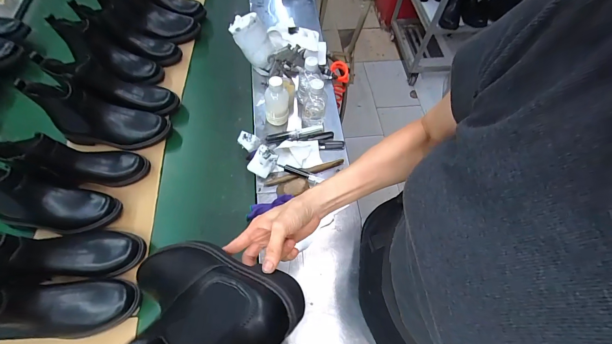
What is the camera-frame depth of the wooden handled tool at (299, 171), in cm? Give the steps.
Opposite edges: (264, 184), (343, 160)
Real span parallel to the image plane: about 19.9 cm
Span in the image = sqrt((343 - 264)^2 + (184 - 160)^2) = 83 px
Focal length: about 280 px
Distance = focal length * real span / span in the image = 280 * 19.9 / 83 = 67.1 cm
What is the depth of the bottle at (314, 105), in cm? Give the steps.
Opposite edges: (316, 78), (311, 126)
Real span parallel to the image plane: about 12.0 cm
Span in the image = sqrt((316 - 311)^2 + (126 - 78)^2) = 48 px
Distance = focal length * real span / span in the image = 280 * 12.0 / 48 = 70.0 cm
